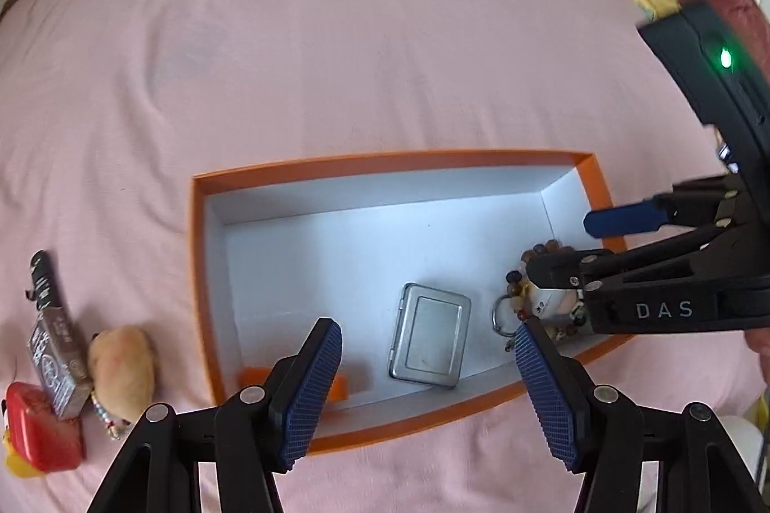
Operator: Hey, how wide's the silver tin at pixel (432, 322) in centimetres?
Robot: 4.3
